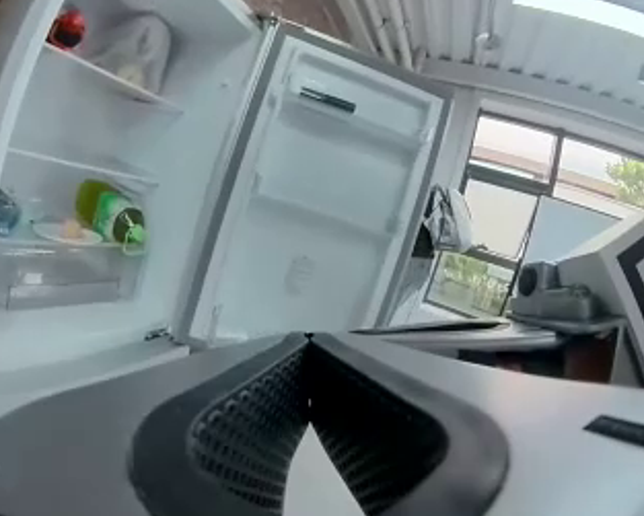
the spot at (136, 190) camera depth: 75.6 centimeters.
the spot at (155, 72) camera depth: 64.5 centimeters.
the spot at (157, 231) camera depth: 73.5 centimeters.
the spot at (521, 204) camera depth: 271.4 centimeters.
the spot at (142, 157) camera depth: 74.6 centimeters.
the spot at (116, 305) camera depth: 70.6 centimeters.
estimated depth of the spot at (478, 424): 6.1 centimeters.
